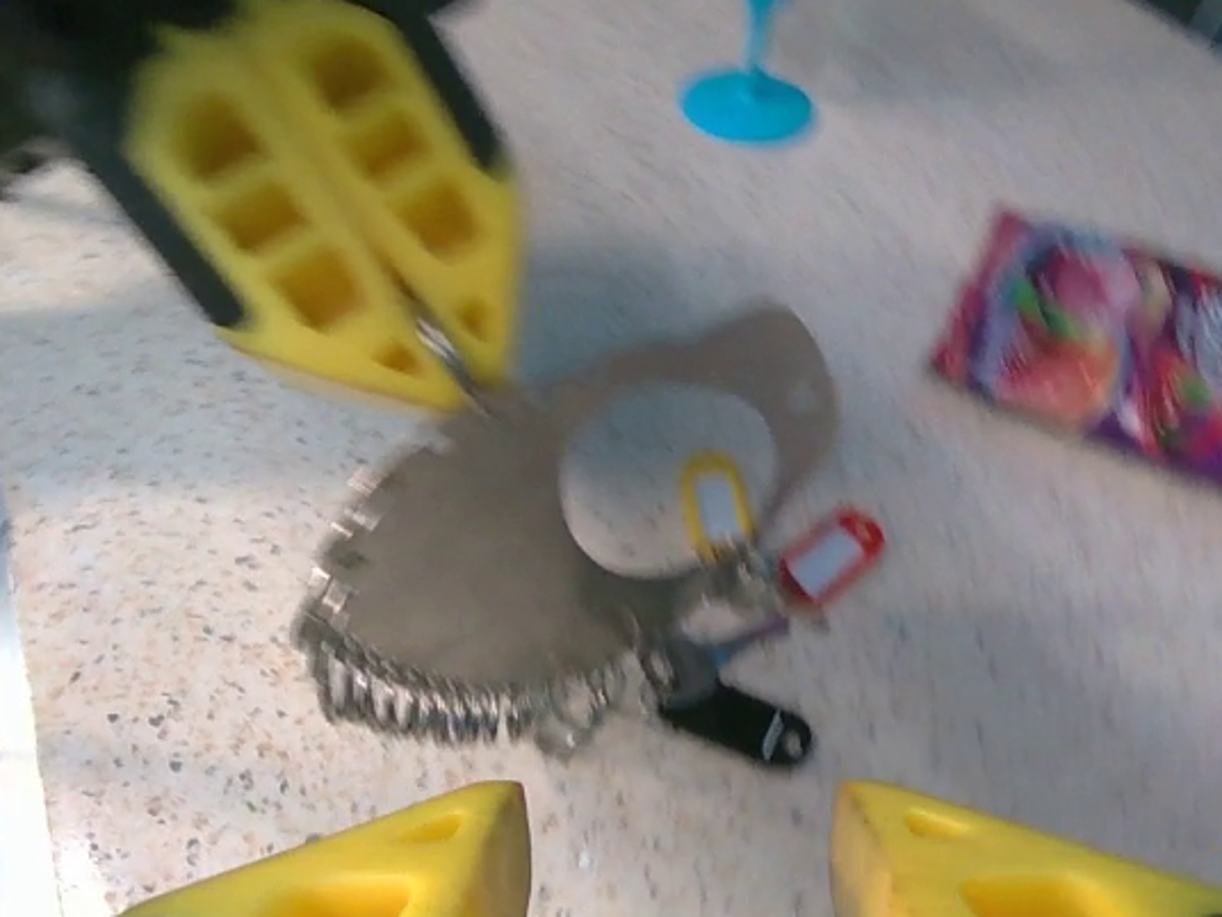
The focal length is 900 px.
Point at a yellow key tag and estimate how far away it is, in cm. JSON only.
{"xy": [717, 498], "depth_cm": 32.6}
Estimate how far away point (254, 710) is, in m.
0.27
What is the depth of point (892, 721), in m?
0.28
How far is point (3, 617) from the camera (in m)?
0.28
